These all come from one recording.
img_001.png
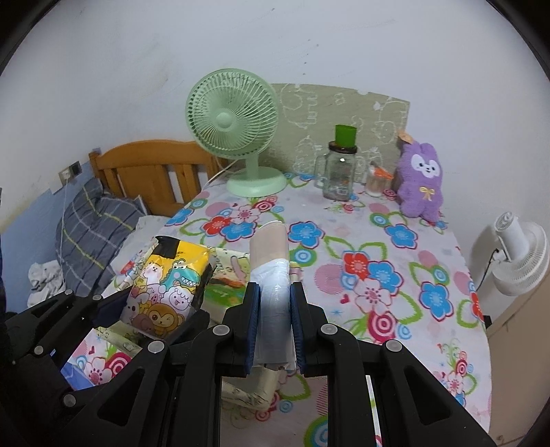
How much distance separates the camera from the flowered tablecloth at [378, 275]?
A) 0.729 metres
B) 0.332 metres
B
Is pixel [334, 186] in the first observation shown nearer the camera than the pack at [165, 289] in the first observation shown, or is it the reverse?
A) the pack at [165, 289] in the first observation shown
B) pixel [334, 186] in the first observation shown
A
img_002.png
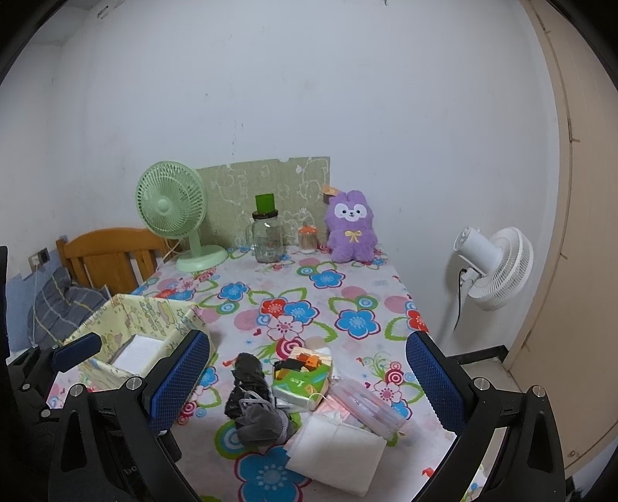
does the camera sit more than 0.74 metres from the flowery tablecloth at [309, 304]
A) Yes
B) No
B
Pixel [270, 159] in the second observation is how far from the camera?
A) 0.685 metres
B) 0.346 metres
A
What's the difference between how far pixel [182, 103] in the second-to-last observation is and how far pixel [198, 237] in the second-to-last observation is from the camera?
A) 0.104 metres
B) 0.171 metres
B
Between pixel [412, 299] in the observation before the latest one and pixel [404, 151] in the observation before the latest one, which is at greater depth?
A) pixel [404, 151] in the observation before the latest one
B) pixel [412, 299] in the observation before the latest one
A
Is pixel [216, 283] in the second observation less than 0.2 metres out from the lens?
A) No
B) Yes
A
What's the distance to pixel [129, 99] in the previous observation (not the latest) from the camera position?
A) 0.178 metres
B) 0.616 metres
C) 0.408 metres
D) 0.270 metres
B
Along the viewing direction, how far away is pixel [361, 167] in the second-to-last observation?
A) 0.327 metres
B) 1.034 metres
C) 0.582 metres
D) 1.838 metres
C
